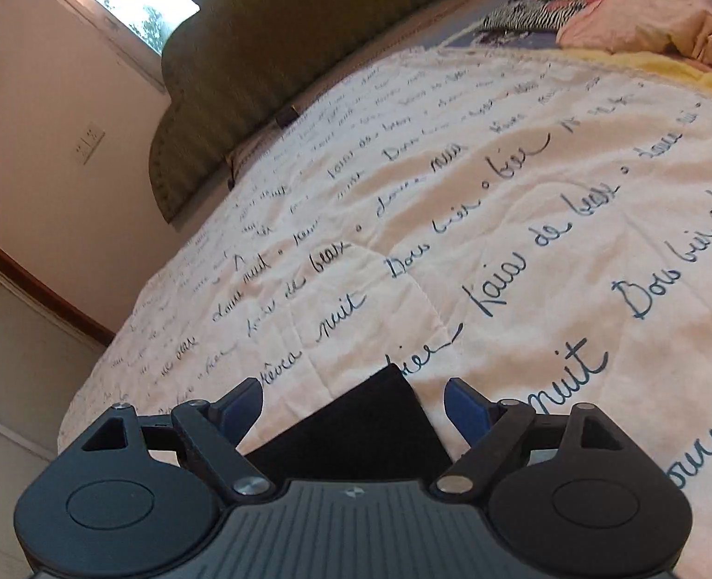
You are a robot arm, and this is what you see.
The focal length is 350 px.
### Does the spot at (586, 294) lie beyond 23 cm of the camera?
no

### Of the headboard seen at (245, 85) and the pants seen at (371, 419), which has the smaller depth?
the pants

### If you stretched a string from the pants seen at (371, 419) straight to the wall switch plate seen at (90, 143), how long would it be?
around 155.4 cm

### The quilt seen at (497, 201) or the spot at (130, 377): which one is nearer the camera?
the quilt seen at (497, 201)

